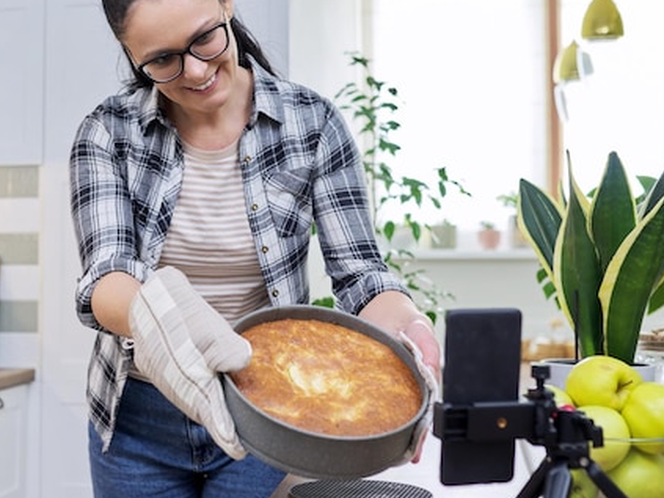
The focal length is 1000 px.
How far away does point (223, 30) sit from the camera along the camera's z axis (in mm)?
1321

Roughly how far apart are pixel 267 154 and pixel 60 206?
5.58 ft

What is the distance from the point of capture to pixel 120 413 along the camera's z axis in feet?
4.88

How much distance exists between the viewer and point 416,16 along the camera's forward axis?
18.2 ft

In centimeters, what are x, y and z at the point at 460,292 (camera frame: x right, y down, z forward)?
(68, 23, 535)

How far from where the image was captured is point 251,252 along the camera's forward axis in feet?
4.84

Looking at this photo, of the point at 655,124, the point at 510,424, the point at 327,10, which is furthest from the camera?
the point at 655,124

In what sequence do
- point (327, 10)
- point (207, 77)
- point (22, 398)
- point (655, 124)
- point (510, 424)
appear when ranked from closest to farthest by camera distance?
1. point (510, 424)
2. point (207, 77)
3. point (22, 398)
4. point (327, 10)
5. point (655, 124)

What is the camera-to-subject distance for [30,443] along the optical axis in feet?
9.83

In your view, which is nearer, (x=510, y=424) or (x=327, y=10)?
(x=510, y=424)

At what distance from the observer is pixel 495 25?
5499 mm

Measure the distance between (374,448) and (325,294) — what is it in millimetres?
2760

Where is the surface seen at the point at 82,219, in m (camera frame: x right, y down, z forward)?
(-0.34, -0.04, 1.36)

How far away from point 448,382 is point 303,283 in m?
0.78

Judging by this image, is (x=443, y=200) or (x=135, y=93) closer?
(x=135, y=93)

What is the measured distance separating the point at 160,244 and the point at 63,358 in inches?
66.7

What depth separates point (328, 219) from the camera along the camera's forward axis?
1.47 metres

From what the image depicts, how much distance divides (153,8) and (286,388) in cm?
59

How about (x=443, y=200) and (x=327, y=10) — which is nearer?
(x=327, y=10)

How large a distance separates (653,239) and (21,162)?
226 cm

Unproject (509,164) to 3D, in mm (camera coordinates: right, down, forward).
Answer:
(960, -460, 5461)

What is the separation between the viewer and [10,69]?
303 cm

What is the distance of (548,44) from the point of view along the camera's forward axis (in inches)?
215
